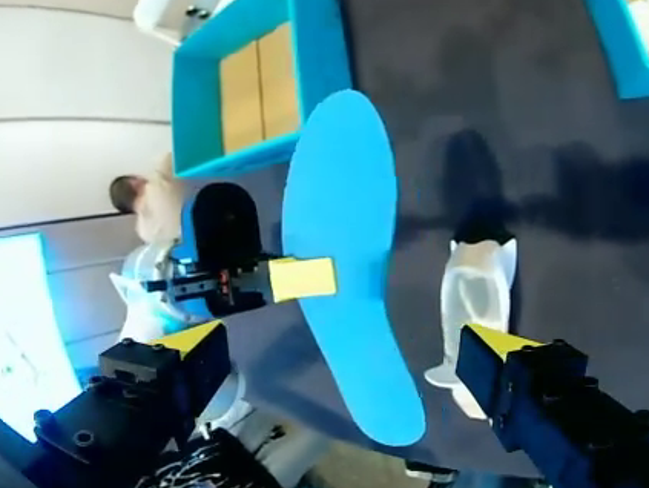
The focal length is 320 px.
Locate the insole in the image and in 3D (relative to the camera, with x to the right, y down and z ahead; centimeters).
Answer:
[347, 249], at (1.4, 0.3, 19.1)

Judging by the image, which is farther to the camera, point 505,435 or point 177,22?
point 177,22

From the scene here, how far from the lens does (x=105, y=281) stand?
1503 mm

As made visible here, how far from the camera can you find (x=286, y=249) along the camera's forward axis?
224 millimetres

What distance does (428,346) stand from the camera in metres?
0.496

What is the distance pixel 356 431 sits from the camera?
63.6cm

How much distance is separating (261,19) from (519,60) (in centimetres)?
47.8

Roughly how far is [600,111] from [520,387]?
42.0 centimetres

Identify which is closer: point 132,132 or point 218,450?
point 218,450

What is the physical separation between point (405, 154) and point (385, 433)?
15.15 inches

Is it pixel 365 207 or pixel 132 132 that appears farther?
pixel 132 132

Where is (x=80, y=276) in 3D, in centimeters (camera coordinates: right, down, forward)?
(-131.4, 21.6, 137.4)

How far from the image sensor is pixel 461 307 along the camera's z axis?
411mm

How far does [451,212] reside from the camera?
17.20 inches

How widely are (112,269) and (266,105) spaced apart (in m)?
1.494

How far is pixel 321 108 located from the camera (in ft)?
0.686

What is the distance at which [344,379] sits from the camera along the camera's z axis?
212 millimetres

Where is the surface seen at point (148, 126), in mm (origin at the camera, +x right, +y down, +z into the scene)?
(-1221, -763, 1867)
